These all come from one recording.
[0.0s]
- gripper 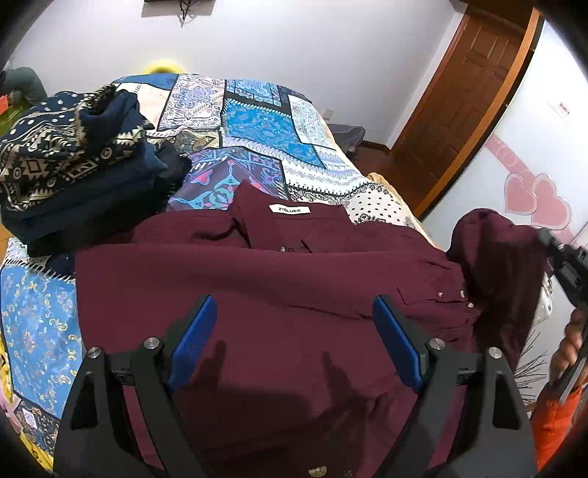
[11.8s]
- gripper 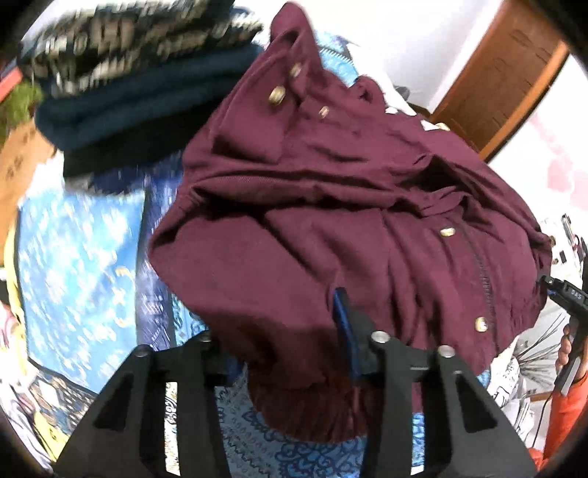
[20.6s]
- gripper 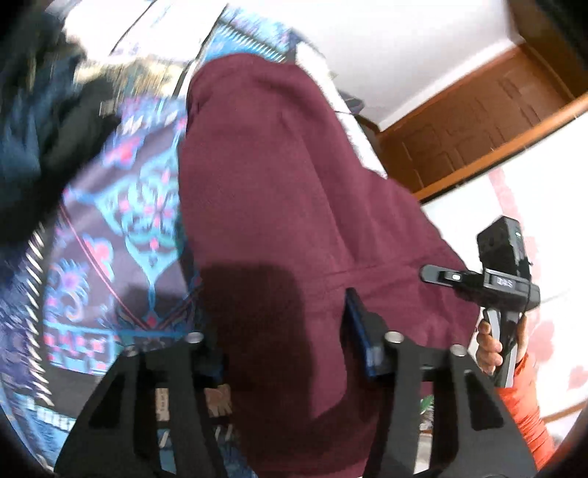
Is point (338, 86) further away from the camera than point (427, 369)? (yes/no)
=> Yes.
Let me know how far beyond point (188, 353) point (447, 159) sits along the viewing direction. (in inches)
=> About 51.6 inches.
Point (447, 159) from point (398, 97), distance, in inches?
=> About 28.4 inches.
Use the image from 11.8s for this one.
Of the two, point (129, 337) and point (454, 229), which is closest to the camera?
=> Point (129, 337).
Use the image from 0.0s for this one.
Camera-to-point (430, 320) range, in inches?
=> About 9.2 inches.
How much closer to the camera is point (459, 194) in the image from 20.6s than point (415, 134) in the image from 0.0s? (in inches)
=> 33.2 inches.
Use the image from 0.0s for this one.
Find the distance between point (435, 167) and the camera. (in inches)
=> About 64.0 inches.
